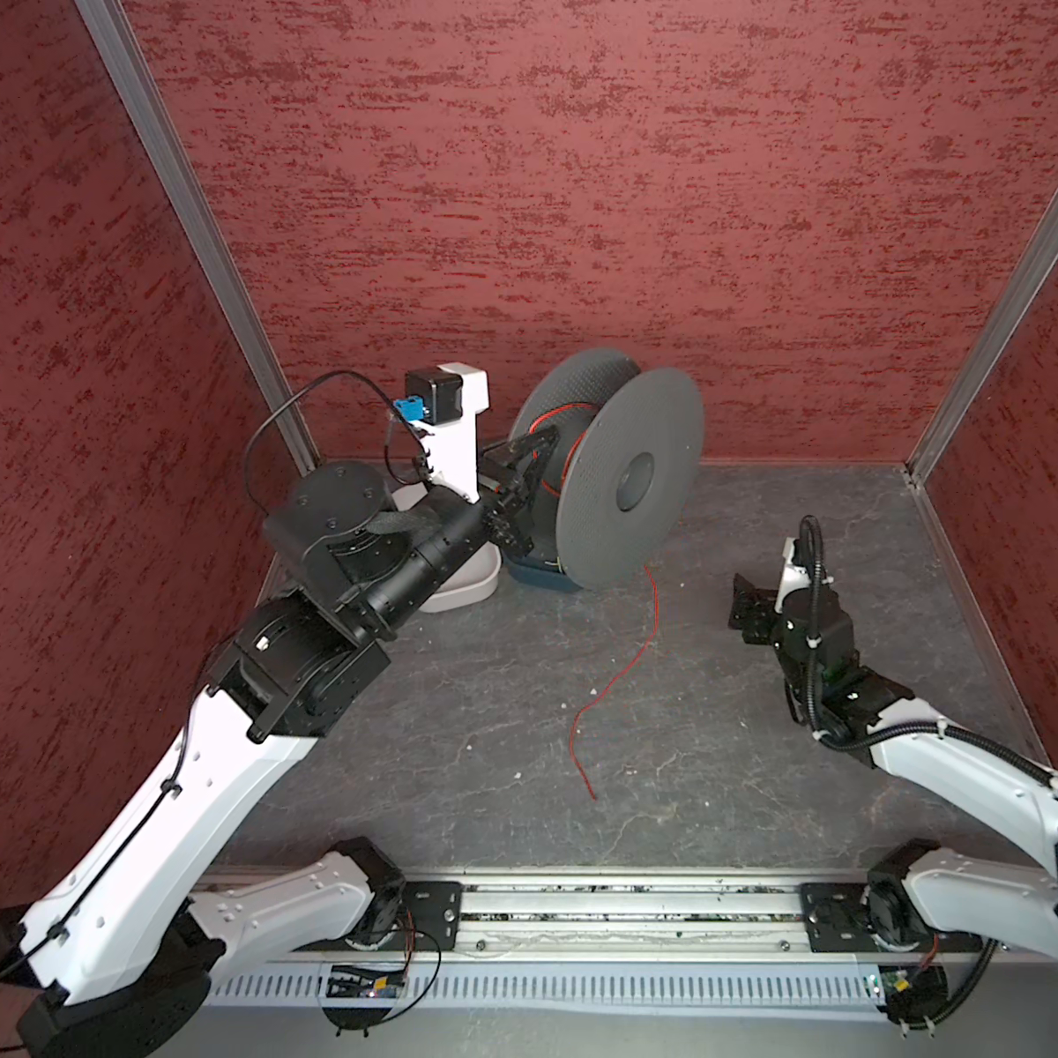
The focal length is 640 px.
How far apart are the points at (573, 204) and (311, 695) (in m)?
0.74
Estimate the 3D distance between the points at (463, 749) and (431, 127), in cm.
82.0
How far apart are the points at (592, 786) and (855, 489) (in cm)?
73.7
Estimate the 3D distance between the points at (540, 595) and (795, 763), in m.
0.46
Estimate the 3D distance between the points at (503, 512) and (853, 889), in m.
0.67
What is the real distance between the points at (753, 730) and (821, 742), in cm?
29.8
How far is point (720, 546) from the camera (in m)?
1.13
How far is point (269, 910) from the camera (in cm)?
53.2
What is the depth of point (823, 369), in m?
1.10
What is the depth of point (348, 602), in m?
0.39
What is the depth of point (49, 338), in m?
0.67
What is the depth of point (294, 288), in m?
0.99
